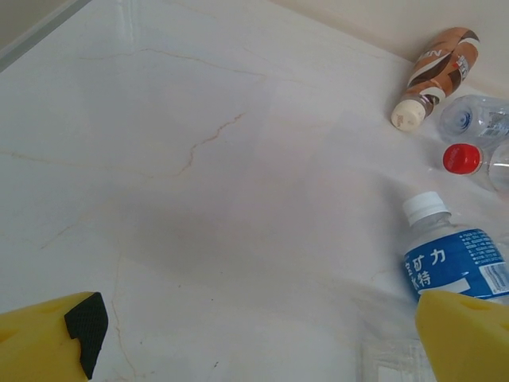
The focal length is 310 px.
Coming at the cream cap at <409, 115> from the side nearest the gripper: is that from the left or right in the image?
a: left
b: right
a: left
If this photo were cropped to just its right half, would most of the cream cap at <409, 115> survive the crop?
a: yes
b: no
a: yes
